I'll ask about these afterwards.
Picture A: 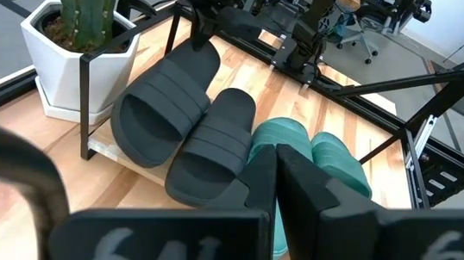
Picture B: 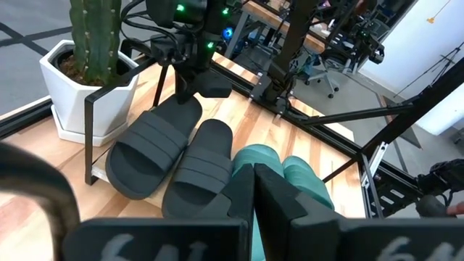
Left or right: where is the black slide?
Left.
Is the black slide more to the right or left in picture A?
Left.
